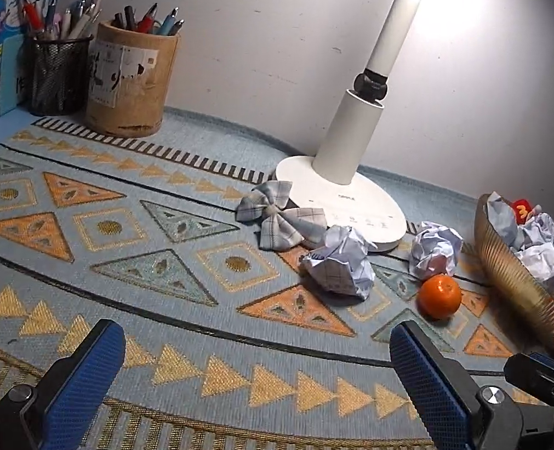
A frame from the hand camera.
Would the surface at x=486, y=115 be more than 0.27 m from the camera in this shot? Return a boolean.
true
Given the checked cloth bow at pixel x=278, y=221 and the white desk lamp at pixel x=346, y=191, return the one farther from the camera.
the white desk lamp
